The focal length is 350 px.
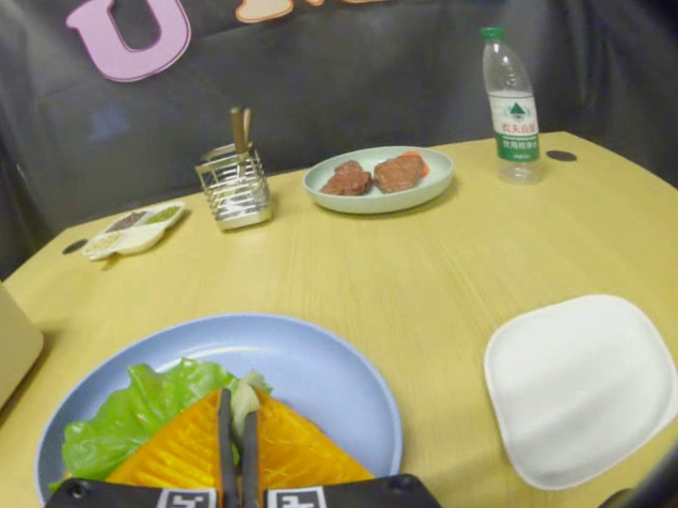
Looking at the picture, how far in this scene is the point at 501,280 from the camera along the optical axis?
266 millimetres

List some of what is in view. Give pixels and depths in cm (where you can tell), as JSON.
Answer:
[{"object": "worktop", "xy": [405, 278], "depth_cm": 29.5}, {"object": "leafy greens", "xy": [133, 411]}, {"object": "round blue plate", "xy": [319, 363], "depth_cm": 20.4}]

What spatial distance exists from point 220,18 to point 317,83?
0.27 m

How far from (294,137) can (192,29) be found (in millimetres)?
361

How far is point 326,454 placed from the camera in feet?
0.31

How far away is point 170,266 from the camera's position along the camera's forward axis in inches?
15.52

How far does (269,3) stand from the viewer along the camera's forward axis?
538 millimetres

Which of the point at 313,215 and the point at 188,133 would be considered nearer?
the point at 313,215

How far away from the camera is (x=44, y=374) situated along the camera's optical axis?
0.753 ft

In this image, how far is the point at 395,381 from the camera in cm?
20.0

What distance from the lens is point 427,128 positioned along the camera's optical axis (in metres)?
0.71

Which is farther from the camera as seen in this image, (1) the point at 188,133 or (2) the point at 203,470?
(1) the point at 188,133

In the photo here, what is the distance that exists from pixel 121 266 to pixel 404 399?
1.374ft

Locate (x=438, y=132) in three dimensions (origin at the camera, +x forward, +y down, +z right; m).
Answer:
(0.717, -0.299, 0.235)

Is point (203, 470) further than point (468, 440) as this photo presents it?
No

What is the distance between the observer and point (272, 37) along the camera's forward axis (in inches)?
23.02

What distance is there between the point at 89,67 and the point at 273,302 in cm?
79.1

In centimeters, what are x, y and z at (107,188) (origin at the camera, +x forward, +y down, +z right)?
(71.8, -19.6, -56.4)
